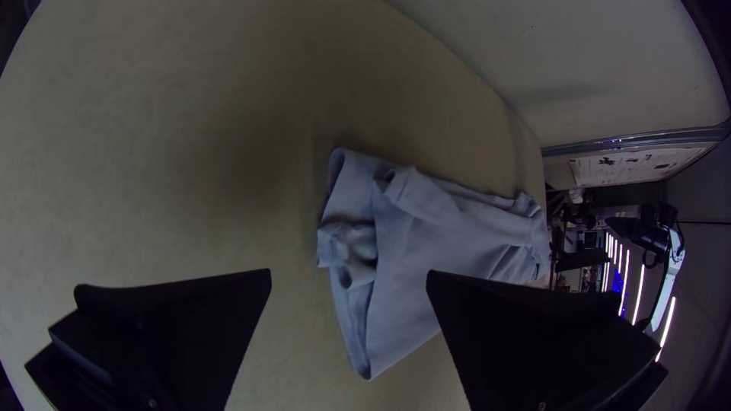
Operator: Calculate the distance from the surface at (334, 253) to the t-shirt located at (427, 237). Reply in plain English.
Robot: Straight-line distance, the surface at (334, 253) to the t-shirt located at (427, 237): 4.5 in.
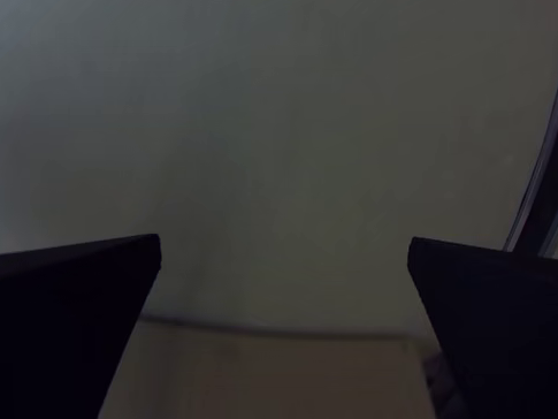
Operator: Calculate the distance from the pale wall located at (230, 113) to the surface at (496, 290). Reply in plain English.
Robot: Straight-line distance, the pale wall located at (230, 113) to the surface at (496, 290): 16.7 in.
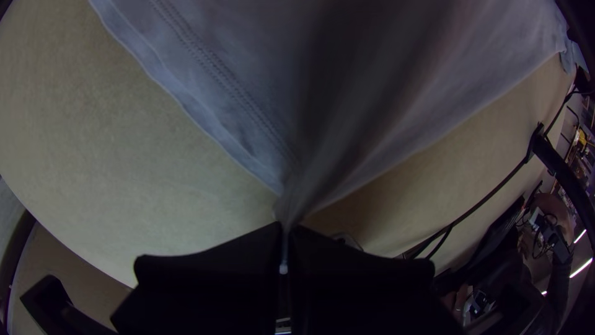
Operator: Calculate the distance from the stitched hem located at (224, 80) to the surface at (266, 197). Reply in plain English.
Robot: Straight-line distance, the stitched hem located at (224, 80) to the surface at (266, 197): 2.8 in.
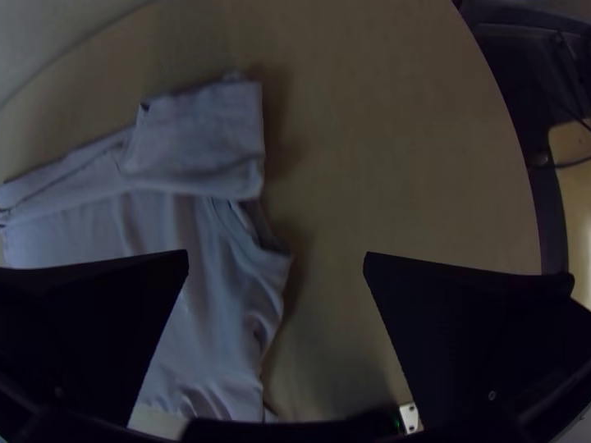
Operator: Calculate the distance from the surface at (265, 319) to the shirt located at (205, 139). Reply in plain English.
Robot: Straight-line distance, the surface at (265, 319) to the shirt located at (205, 139): 7.8 in.
